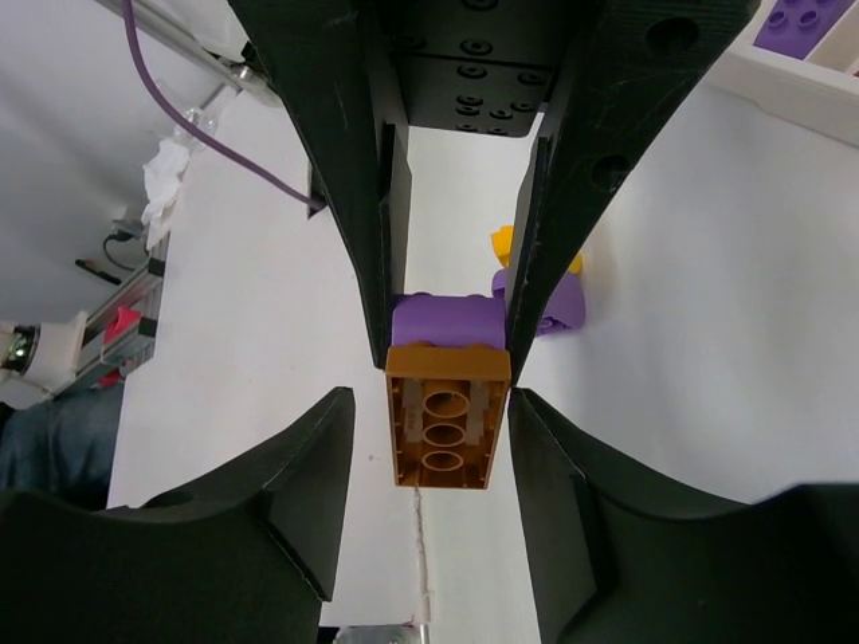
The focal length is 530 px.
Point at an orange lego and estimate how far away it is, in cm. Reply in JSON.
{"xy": [446, 392], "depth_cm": 14.7}
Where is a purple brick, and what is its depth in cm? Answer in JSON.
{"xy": [443, 321], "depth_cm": 14.7}
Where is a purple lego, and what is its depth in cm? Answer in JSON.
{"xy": [797, 26], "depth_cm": 28.0}
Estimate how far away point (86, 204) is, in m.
1.220
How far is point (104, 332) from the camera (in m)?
0.943
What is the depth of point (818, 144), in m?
0.280
